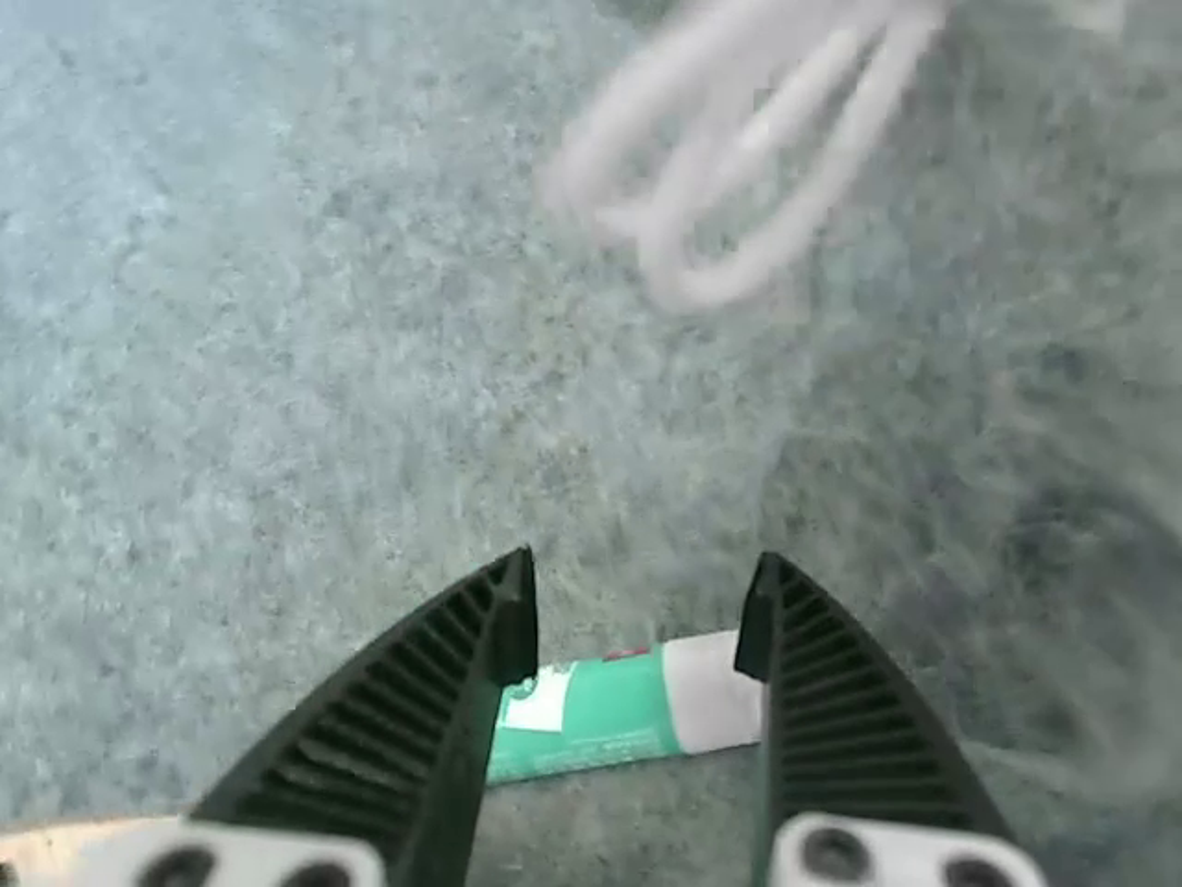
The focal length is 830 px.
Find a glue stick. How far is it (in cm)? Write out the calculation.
Pixel: (675, 697)
Opposite edges: (611, 654), (629, 761)
Span in the image = √((629 − 611)² + (761 − 654)²) = 109 px
Physical span ≈ 1.9 cm
Distance = focal length × physical span / span in the image = 830 × 1.9 / 109 = 14.5 cm
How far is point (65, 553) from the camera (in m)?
0.211
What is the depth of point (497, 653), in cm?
11.7
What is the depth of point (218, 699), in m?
0.185
